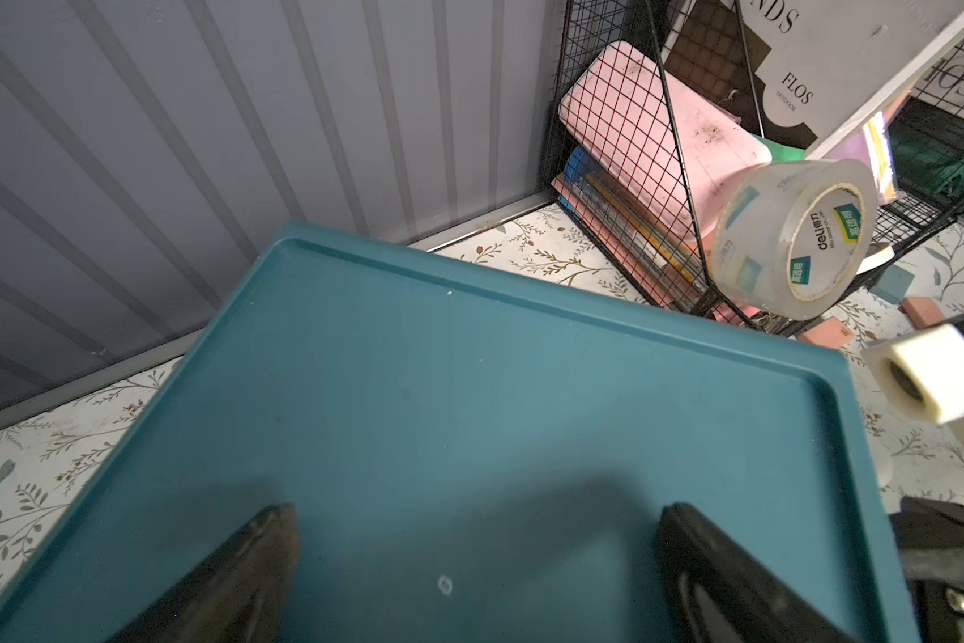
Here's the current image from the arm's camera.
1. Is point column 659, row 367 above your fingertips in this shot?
yes
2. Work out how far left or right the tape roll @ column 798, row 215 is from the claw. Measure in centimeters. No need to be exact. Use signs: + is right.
22
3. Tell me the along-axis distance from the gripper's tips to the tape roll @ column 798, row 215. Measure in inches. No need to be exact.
8
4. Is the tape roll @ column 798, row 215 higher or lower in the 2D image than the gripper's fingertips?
higher
